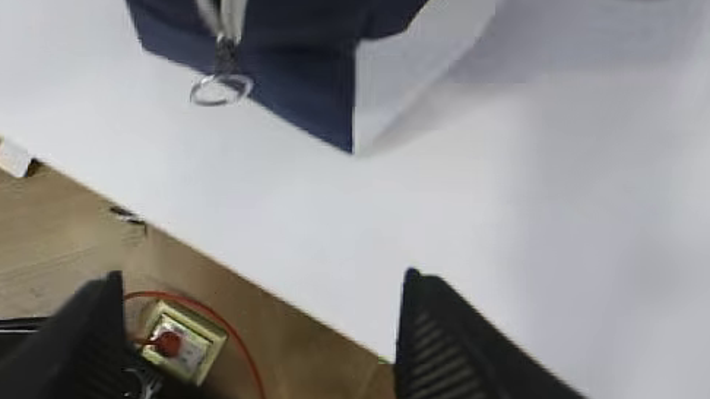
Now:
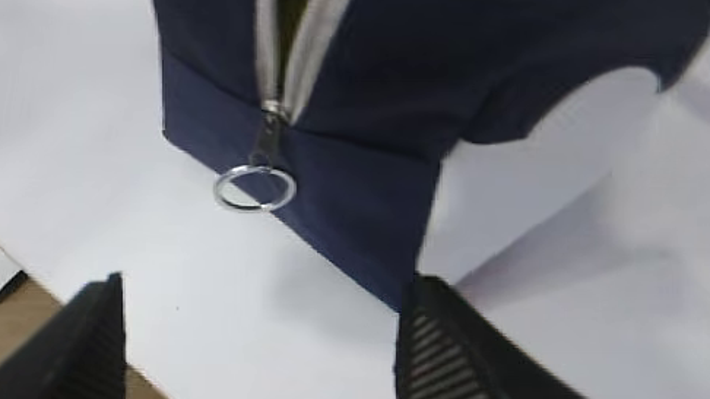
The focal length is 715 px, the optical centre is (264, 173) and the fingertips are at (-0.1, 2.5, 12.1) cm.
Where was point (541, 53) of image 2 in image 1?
out of view
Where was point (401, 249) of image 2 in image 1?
[339, 113]
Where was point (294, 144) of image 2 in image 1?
[242, 56]
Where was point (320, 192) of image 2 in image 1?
[271, 83]
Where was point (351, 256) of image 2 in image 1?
[305, 124]
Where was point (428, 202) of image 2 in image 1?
[352, 81]
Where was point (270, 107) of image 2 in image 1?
[218, 36]
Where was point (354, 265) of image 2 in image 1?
[308, 129]
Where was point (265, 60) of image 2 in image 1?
[204, 10]
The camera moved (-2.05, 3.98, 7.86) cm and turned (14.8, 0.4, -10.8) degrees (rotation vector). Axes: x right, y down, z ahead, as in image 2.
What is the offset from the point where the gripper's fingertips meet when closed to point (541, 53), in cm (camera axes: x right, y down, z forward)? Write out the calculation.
In image 1: out of view, so can't triangulate
Estimated depth: about 18.0 cm
Right of the camera = (x - centre x) * depth / focal length = (541 - 264) * 18.0 / 715 = 7.0 cm
Down from the camera = (y - centre y) * depth / focal length = (53 - 173) * 18.0 / 715 = -3.0 cm
From the fingertips = (right, down, depth) - fingertips = (7.0, -3.0, 18.0) - (-0.1, 2.5, 12.1) = (7.1, -5.5, 5.9) cm
Between the fingers? no
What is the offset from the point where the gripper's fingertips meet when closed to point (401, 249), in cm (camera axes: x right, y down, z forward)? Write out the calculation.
In image 1: (339, 113)
Lens distortion: small
Corrected for the turn = (339, 113) rotated by (-14.8, -0.4, 10.8) degrees = (327, 313)
Shift in x = 327 - 401 = -74 px
Pixels from centre = 327 - 264 = 63 px
Depth = (focal length * move right - pixels from centre * move ahead) / shift = (715 * (-2.05) - 63 * 7.86) / (-74) = (-1465.75 - 495.18) / (-74) = -1960.93 / (-74) = 26.5 cm
Right of the camera = (x - centre x) * depth / focal length = (401 - 264) * 26.5 / 715 = 5.1 cm
Down from the camera = (y - centre y) * depth / focal length = (249 - 173) * 26.5 / 715 = 2.8 cm
From the fingertips = (right, down, depth) - fingertips = (5.1, 2.8, 26.5) - (-0.1, 2.5, 12.1) = (5.2, 0.3, 14.4) cm
Between the fingers? no
